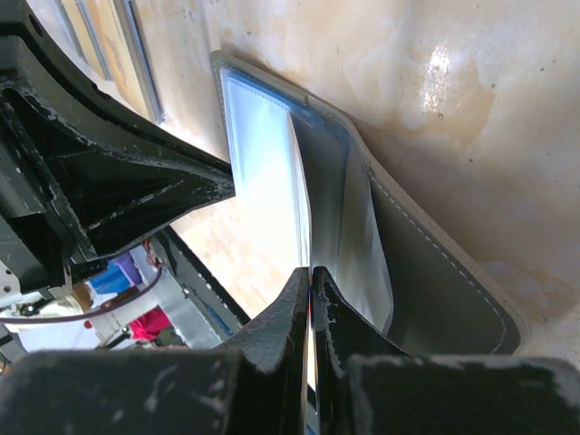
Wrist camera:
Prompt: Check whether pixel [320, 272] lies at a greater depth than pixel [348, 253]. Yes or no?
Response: no

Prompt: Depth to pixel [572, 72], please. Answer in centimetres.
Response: about 7.0 centimetres

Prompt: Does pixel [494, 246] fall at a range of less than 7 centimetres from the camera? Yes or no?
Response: no

